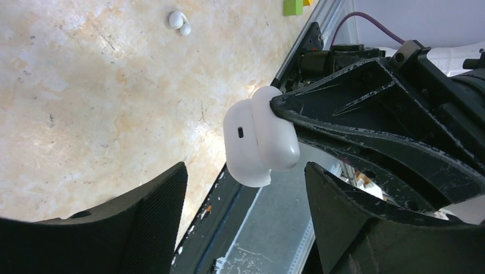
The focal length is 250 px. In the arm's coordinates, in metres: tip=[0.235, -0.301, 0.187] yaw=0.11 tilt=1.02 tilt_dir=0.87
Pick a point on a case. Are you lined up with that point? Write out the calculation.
Case: pixel (257, 140)
Going straight down, the gripper lands at: (242, 167)
Error right in the picture ≈ 0.010 m
Error up in the picture ≈ 0.016 m
Picture right, in the arm's axes = (cos(yaw), sin(yaw)) = (cos(0.11), sin(0.11)) = (0.994, 0.110)
Picture up, in the arm's axes = (-sin(yaw), cos(yaw)) = (-0.110, 0.994)
Move = error right * picture right + error up * picture up = 0.010 * (0.994, 0.110) + 0.016 * (-0.110, 0.994) = (0.008, 0.017) m
New position = tip + move = (0.235, -0.301) + (0.008, 0.017) = (0.243, -0.284) m
Length of the move = sqrt(0.008^2 + 0.017^2) = 0.019 m
Lined up (within 0.02 m)? 0.019 < 0.02, so yes
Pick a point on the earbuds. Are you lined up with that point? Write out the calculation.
Earbuds: pixel (178, 23)
Going straight down, the gripper lands at: (242, 167)
Error right in the picture ≈ 0.071 m, ignoring height (the point only appears left of the landing spot because of the viewpoint)
Error up in the picture ≈ 0.112 m
Picture right, in the arm's axes = (cos(yaw), sin(yaw)) = (cos(0.11), sin(0.11)) = (0.994, 0.110)
Picture up, in the arm's axes = (-sin(yaw), cos(yaw)) = (-0.110, 0.994)
Move = error right * picture right + error up * picture up = 0.071 * (0.994, 0.110) + 0.112 * (-0.110, 0.994) = (0.058, 0.119) m
New position = tip + move = (0.235, -0.301) + (0.058, 0.119) = (0.293, -0.182) m
Length of the move = sqrt(0.058^2 + 0.119^2) = 0.132 m
Lined up (within 0.02 m)? 0.132 >= 0.02, so no
